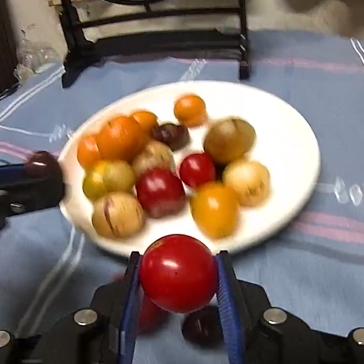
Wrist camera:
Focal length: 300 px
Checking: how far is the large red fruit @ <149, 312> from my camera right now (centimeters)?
approx. 17.3 centimeters

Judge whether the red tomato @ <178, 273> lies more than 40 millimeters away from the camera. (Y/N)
Y

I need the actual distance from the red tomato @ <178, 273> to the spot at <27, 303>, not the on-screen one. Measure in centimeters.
approx. 18.0 centimeters

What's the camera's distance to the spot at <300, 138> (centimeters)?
approx. 27.4 centimeters

